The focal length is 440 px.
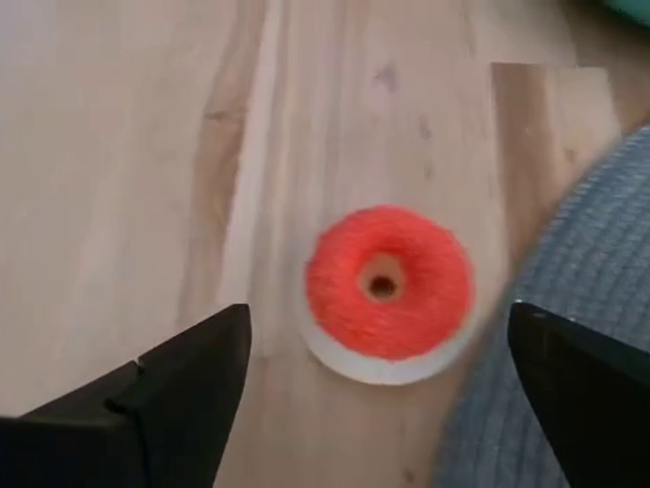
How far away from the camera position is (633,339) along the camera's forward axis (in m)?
0.126

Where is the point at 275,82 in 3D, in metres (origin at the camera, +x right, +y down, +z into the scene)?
(-0.019, -0.063, 0.171)

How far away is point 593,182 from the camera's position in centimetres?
14.8

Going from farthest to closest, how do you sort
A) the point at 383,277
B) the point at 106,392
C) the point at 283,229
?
the point at 283,229 > the point at 383,277 > the point at 106,392

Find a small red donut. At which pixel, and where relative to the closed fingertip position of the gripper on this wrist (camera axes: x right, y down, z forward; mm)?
(387,293), offset (2, -6, 8)

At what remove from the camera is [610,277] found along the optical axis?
0.440 feet

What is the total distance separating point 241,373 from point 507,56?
158 mm

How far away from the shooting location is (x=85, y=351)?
0.131 meters

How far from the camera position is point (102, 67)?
0.177m

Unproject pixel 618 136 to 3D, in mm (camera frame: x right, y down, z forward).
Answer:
(108, -40, 157)

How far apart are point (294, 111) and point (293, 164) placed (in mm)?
24

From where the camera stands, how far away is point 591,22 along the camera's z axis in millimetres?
180

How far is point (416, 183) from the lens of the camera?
0.151m

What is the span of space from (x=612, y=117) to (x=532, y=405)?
123 millimetres

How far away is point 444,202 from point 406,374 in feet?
0.205

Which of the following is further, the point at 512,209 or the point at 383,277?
the point at 512,209

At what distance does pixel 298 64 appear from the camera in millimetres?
175

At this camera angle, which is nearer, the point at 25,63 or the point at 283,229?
the point at 283,229
